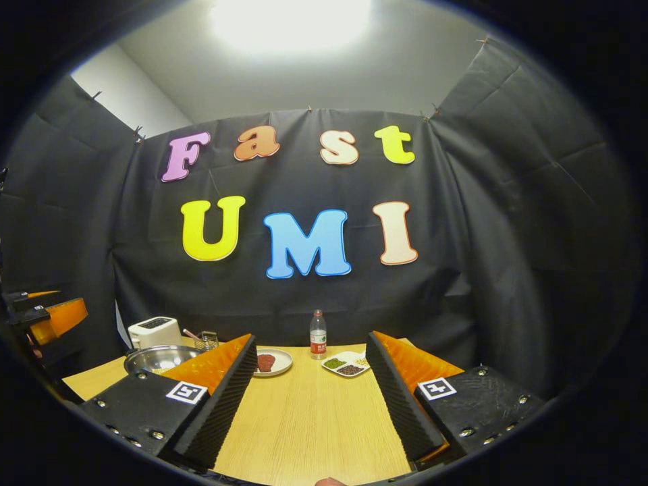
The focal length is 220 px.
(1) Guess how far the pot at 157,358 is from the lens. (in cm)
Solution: 40.7 cm
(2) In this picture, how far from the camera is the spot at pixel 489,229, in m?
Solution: 0.694 m
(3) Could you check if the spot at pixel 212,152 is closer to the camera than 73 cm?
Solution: no
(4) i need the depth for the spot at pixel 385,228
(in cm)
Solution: 89.1 cm
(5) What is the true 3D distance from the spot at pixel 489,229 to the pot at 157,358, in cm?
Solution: 128.5 cm
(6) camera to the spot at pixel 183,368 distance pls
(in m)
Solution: 0.079 m
